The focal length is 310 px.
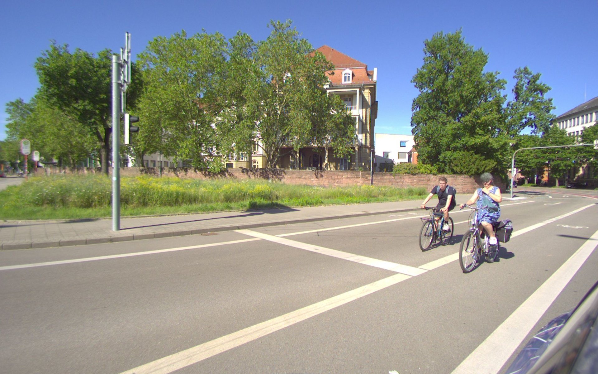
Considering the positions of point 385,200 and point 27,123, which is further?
point 27,123

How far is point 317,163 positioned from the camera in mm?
57648

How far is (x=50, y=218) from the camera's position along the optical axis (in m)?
9.53

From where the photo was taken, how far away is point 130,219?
10234 millimetres

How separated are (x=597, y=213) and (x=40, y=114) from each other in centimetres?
6554

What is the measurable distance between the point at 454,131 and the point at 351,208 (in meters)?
30.2

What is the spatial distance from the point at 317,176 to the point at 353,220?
24.4m

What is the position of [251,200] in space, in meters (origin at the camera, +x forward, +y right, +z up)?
(14.22, -1.99, -0.77)

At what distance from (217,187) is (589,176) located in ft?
326

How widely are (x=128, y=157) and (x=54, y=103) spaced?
5004 centimetres

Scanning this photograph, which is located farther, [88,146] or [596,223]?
[88,146]

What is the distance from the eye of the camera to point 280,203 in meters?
15.3

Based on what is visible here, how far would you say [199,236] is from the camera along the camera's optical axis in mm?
8494

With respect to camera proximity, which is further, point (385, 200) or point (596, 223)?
point (385, 200)

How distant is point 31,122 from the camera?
50.3 metres

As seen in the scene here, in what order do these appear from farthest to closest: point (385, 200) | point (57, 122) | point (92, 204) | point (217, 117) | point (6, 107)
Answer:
1. point (6, 107)
2. point (57, 122)
3. point (217, 117)
4. point (385, 200)
5. point (92, 204)

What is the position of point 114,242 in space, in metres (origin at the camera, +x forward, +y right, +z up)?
(7.55, -4.41, -1.38)

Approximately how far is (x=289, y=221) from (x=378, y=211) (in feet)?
18.6

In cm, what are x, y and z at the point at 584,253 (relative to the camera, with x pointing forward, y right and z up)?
(669, 627, -146)

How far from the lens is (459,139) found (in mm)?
39238

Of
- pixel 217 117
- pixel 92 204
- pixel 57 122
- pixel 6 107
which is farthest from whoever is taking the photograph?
pixel 6 107

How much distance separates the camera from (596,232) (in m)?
9.63

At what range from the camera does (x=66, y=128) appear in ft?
150
